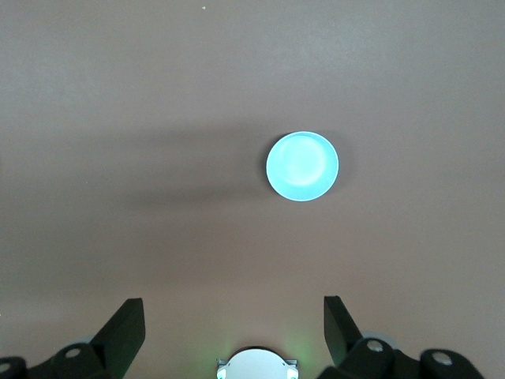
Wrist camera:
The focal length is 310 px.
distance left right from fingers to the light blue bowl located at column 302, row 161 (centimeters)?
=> right by 10.1 cm
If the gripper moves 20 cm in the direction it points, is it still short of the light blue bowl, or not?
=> yep
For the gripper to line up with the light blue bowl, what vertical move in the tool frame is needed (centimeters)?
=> up by 6.7 cm
